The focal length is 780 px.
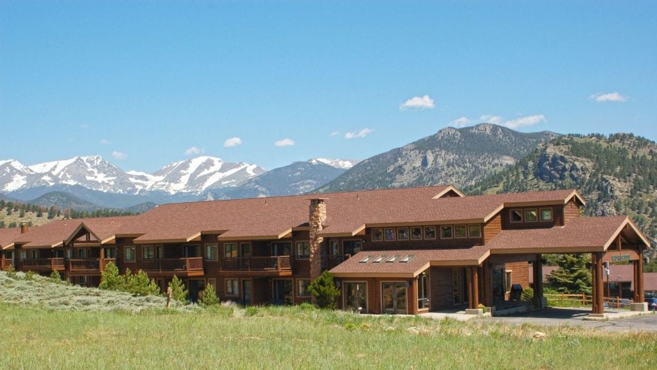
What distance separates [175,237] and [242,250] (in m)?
4.78

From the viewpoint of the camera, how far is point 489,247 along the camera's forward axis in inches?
1505

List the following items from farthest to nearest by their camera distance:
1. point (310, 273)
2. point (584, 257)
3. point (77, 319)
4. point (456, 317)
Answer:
point (584, 257), point (310, 273), point (456, 317), point (77, 319)

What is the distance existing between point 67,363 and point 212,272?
29598mm

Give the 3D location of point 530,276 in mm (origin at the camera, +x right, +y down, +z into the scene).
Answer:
(18516, 8389, 71312)

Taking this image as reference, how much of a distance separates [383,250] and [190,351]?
21429 mm

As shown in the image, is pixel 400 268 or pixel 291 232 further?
pixel 291 232

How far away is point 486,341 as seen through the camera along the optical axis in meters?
24.4

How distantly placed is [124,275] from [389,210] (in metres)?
19.1

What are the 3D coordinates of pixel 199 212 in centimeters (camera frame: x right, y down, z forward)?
(-897, 189, 5391)

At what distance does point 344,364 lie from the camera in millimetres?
19391

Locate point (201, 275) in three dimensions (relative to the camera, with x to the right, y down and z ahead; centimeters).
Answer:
(-793, 568, 4862)

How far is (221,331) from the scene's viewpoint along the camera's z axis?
26.5m

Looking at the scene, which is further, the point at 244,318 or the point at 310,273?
the point at 310,273

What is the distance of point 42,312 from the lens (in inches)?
1297

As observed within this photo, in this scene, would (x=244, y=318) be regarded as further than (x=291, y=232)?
No

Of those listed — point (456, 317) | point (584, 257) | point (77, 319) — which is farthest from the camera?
point (584, 257)

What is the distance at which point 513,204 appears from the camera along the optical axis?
133 ft

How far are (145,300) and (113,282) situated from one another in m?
9.01

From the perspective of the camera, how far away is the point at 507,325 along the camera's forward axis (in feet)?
99.3

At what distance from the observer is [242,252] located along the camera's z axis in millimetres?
46750

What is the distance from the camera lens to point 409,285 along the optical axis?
38031mm

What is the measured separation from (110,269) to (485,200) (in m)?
24.2
